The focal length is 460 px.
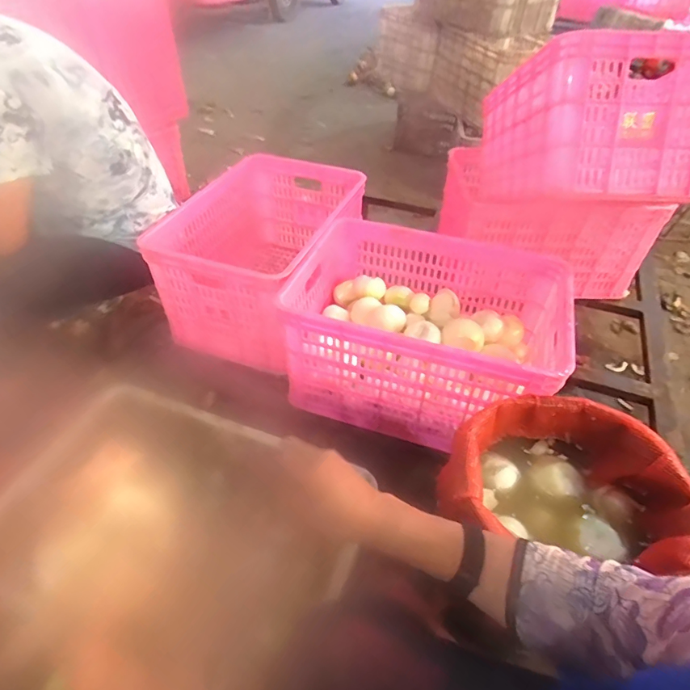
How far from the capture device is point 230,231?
122.8 centimetres

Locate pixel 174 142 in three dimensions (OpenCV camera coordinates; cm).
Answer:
(-62.6, -74.5, 169.2)

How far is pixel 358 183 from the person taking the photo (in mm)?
1163

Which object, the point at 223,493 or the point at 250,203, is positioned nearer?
the point at 223,493

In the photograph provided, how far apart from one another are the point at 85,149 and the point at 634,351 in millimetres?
1540

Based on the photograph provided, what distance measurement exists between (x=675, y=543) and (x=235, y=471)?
632 mm

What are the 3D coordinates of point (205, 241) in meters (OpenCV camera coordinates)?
(-0.345, -0.255, 1.140)

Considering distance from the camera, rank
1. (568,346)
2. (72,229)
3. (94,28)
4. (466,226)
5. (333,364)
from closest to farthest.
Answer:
(568,346), (333,364), (72,229), (466,226), (94,28)

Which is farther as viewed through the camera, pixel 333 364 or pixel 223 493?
pixel 333 364

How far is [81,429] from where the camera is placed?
75.9 centimetres

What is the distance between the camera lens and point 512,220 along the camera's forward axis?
115.1 cm

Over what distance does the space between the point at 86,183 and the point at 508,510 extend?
0.96 metres

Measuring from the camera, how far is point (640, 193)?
96.0 centimetres

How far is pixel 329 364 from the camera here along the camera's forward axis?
880 millimetres

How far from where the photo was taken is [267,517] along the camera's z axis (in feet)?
2.49

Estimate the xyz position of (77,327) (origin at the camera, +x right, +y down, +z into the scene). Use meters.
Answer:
(-0.749, -0.049, 1.287)

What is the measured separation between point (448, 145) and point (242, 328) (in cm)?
156.5

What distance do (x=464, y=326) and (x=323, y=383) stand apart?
31.2cm

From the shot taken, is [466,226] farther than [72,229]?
Yes

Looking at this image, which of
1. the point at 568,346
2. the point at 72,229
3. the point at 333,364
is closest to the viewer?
the point at 568,346

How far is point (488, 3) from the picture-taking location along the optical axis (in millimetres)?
1562

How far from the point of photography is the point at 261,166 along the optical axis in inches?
49.13

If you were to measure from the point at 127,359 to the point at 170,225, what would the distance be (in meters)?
0.53
